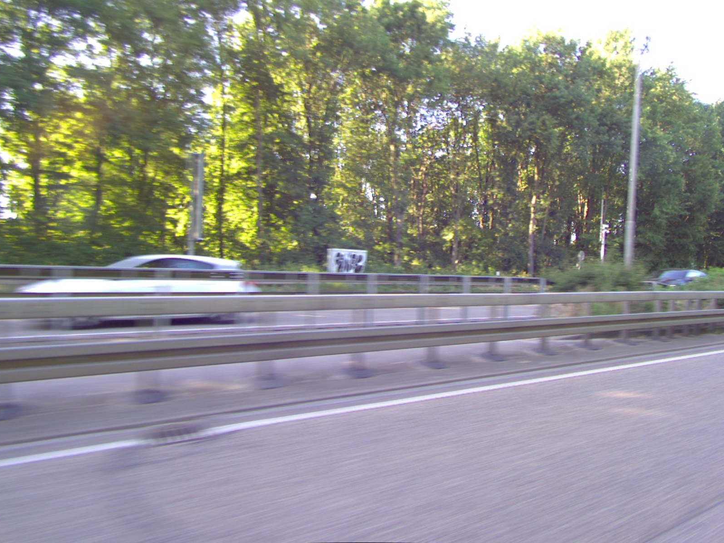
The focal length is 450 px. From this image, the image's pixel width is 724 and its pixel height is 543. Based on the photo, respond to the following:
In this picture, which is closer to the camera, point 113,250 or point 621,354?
point 621,354

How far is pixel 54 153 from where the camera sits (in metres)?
19.3

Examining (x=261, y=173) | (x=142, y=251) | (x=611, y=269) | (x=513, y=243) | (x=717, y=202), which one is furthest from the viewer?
(x=717, y=202)

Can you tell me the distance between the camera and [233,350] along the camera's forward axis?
5041 millimetres

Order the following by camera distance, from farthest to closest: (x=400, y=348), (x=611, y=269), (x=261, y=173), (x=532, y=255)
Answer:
(x=532, y=255) > (x=261, y=173) > (x=611, y=269) > (x=400, y=348)

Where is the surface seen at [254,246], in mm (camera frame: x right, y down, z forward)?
(-6765, -1492, 28288)

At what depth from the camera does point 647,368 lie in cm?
710

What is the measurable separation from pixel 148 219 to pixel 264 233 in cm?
606

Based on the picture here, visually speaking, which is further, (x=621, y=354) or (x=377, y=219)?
(x=377, y=219)

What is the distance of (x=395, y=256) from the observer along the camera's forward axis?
37.7 meters

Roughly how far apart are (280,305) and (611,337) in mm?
7694

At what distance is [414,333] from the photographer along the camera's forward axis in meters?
6.34

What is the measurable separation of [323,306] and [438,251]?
109 ft

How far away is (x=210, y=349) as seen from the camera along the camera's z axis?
194 inches

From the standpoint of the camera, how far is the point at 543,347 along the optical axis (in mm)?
8173

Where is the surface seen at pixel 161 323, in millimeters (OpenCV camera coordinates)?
(-3949, 991, 8815)

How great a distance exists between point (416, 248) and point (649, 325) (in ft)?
97.5

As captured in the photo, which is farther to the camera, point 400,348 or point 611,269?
point 611,269

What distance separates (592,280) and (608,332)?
69.0 inches

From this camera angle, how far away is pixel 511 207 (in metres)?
35.6

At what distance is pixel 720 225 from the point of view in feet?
168

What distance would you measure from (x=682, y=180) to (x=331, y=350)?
4984 centimetres

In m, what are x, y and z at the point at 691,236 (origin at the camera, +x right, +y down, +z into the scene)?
(33.77, -3.44, 45.44)
